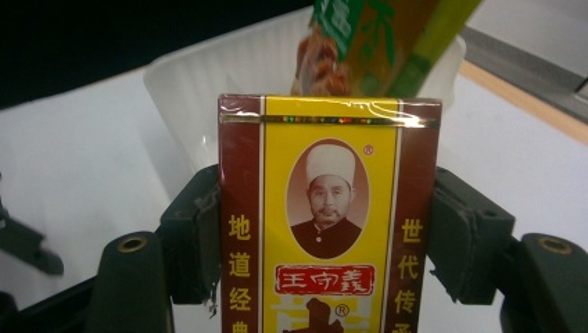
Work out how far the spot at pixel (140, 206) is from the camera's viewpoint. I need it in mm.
261 mm
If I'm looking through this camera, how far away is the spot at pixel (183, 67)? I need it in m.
0.251 m
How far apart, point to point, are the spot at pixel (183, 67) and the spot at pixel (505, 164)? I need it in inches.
11.8 in
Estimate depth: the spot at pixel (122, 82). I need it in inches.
14.9 in
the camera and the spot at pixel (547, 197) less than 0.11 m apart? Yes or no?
No
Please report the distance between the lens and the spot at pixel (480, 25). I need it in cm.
150.7 cm
